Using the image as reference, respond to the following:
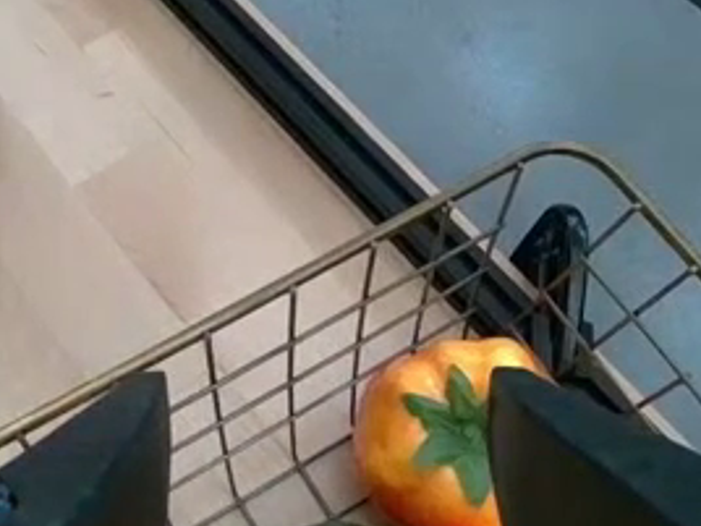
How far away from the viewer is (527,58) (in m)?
1.525

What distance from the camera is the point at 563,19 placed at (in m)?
1.576

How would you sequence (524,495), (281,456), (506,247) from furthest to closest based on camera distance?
1. (506,247)
2. (281,456)
3. (524,495)

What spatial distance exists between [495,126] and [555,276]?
1.115 metres

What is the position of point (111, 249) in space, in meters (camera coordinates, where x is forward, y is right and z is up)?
(0.377, -0.109, 0.006)

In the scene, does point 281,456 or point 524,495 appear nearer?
point 524,495

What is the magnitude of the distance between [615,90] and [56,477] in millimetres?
1554

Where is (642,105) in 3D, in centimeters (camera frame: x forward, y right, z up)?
(151.4, 48.5, 26.4)

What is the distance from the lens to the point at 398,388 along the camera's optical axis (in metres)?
0.314

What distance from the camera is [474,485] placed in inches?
11.62

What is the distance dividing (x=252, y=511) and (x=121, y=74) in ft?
0.733

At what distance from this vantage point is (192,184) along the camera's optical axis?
0.398 metres

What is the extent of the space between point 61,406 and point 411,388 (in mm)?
134

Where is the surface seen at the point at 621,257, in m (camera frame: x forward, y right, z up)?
(1.388, 0.414, 0.007)

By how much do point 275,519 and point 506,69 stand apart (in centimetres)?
128.0

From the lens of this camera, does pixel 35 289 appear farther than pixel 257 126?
No

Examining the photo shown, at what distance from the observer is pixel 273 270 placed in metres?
0.385

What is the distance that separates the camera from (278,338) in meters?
0.371

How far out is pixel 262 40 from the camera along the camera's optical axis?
0.421 metres

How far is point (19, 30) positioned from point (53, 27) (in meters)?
0.017

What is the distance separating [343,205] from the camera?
15.93 inches

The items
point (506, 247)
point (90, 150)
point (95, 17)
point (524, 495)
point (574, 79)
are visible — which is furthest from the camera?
point (574, 79)

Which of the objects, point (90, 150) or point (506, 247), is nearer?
point (90, 150)
